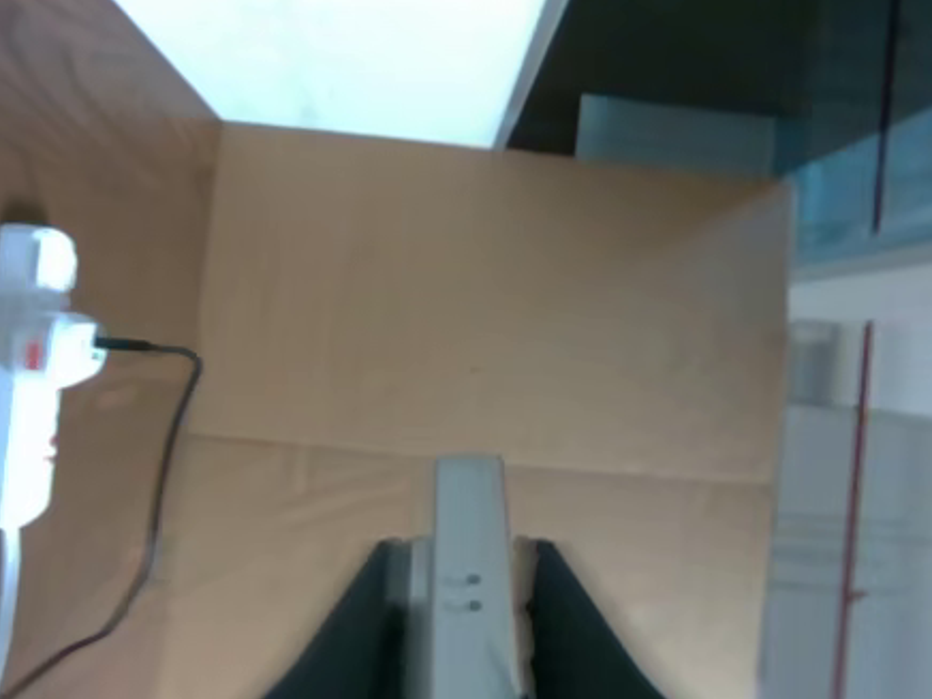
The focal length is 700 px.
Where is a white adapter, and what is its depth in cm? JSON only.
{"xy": [39, 353], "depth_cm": 44.9}
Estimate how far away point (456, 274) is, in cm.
90.1
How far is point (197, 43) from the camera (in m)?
0.675
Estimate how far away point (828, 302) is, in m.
2.458
